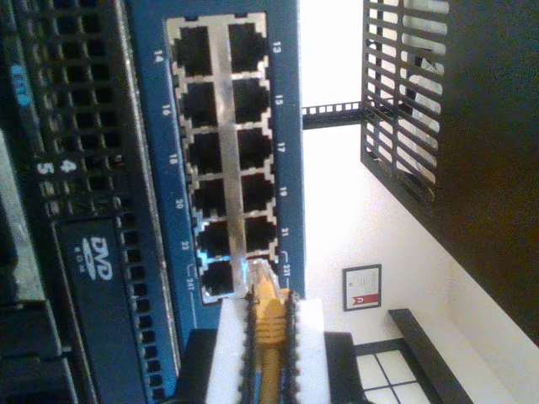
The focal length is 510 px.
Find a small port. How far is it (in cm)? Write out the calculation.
Pixel: (251, 101)
Edges: (249, 79), (253, 121)
Size in pixels = sqrt((253 - 249)^2 + (121 - 79)^2) = 42 px
Real size: about 1.1 cm
Depth = focal length * real size / size in pixels = 510 * 1.1 / 42 = 13.4 cm
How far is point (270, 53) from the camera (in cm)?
13.7
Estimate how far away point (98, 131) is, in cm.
12.7
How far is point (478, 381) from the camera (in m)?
3.598
